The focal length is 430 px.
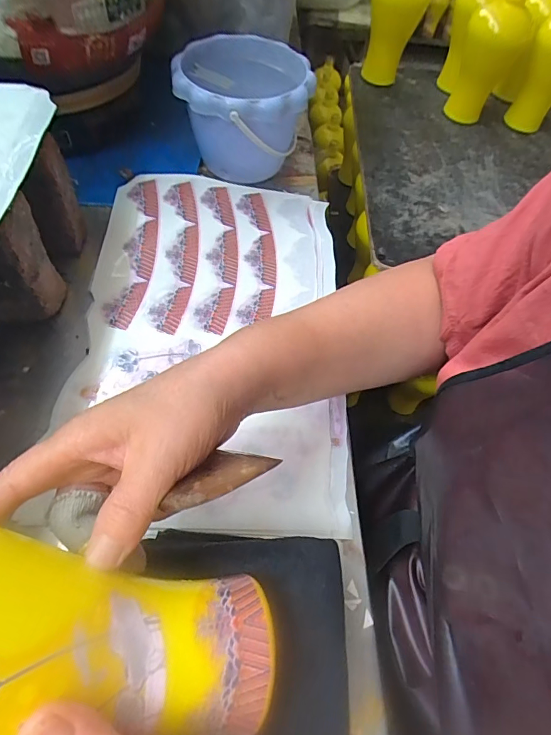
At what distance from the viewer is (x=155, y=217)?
48.8cm

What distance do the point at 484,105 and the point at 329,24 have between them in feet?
6.072

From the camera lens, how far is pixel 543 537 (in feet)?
0.616

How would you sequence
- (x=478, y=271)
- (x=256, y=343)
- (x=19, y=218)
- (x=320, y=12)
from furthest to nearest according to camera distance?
(x=320, y=12) → (x=19, y=218) → (x=478, y=271) → (x=256, y=343)

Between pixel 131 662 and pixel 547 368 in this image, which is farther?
pixel 547 368

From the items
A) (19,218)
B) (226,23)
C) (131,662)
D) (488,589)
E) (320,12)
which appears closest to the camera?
(131,662)

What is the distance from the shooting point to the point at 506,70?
81.1 centimetres

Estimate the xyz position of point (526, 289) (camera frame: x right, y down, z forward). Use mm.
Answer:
(136, -42, 232)

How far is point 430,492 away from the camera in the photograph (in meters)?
0.251

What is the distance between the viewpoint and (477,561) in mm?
208

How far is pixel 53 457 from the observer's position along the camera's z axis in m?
0.213

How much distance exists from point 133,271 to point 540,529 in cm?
41.2

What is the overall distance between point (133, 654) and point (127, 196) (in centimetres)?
46.6

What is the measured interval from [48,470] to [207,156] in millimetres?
452

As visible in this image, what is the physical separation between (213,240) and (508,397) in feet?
1.190

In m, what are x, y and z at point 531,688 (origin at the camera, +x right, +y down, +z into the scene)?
(0.105, 0.131, 0.175)

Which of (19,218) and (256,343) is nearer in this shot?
(256,343)

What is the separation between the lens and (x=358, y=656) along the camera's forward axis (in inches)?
11.53

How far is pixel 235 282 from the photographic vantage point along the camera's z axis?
461 millimetres

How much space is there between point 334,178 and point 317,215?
686 millimetres

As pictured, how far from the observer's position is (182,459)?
212 mm

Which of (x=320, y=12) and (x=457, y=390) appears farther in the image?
(x=320, y=12)

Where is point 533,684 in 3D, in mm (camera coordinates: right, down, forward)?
(105, 129, 175)
